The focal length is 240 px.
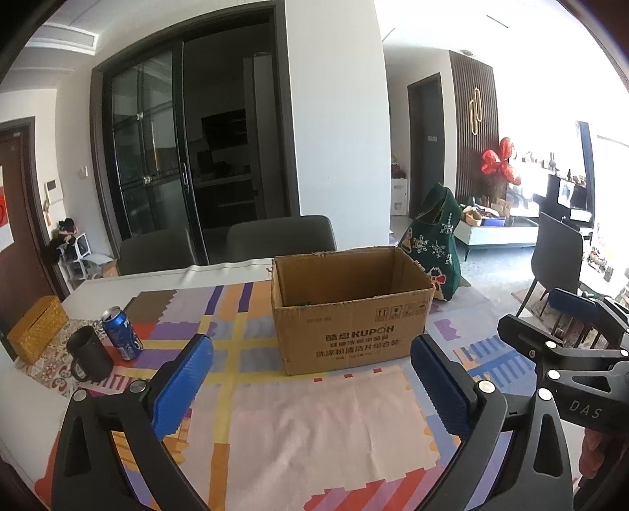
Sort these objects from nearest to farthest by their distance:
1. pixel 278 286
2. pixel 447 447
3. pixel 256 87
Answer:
pixel 447 447, pixel 278 286, pixel 256 87

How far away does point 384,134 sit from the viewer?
1304 mm

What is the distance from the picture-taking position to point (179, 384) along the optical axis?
0.077 meters

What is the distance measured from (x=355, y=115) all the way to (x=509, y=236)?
2.203 meters

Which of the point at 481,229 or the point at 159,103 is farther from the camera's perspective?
the point at 481,229

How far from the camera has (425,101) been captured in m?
2.495

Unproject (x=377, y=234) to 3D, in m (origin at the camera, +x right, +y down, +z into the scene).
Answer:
(0.462, -0.228, 1.629)

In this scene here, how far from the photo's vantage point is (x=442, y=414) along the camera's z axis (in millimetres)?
72

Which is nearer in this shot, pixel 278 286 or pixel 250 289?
pixel 278 286

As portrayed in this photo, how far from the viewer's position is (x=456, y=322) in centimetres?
44.4

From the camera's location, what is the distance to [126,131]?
1194 mm

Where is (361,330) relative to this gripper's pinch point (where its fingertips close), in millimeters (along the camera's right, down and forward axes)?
(72, 56, 203)

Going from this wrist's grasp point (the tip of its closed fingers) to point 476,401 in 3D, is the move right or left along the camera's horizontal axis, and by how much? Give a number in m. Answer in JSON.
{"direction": "right", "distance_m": 0.056}

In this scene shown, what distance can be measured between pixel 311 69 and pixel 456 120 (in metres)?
1.734

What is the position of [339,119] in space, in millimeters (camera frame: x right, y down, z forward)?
(167, -887, 1249)

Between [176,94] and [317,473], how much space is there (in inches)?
75.62

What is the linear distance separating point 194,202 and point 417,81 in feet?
10.528

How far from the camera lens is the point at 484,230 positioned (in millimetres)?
1998

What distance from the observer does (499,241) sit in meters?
2.070

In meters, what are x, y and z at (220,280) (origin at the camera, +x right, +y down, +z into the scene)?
(-0.272, 0.041, 0.686)

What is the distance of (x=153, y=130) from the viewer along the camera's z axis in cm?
124.0

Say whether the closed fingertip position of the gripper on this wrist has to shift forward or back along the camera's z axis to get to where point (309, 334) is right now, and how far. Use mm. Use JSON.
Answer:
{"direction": "forward", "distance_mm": 195}

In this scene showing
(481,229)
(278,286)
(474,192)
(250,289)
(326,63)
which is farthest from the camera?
(474,192)

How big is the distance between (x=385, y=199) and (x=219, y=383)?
1471mm

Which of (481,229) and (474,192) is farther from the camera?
(474,192)

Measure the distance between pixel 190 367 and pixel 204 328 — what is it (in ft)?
1.494

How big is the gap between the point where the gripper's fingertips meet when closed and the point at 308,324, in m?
0.190
